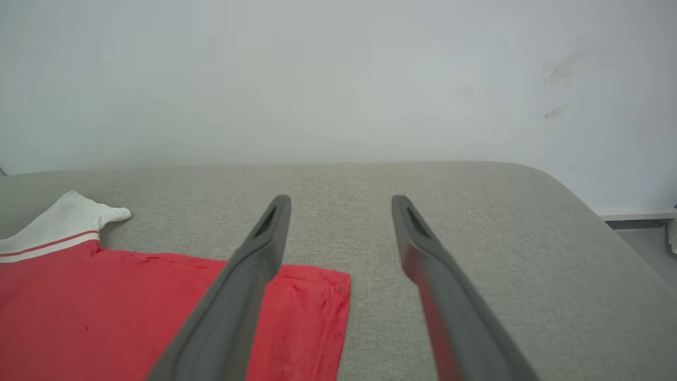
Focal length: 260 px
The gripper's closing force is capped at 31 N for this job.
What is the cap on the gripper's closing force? 31 N
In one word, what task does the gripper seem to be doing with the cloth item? Folding
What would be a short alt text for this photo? Gripper above a red and white garment on a table
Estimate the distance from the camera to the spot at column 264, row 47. 48.3 cm
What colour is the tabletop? The tabletop is grey.
